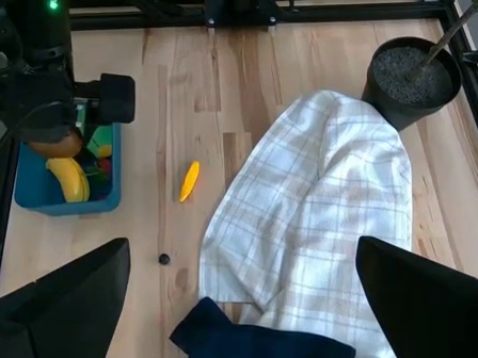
side-to-side offset of the white checked cloth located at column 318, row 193 from fingertips
(Unit: mm) right by 136
How far ahead of the fingertips is the white checked cloth, measured along the gripper's pointing direction (mm)? Digits only. 361
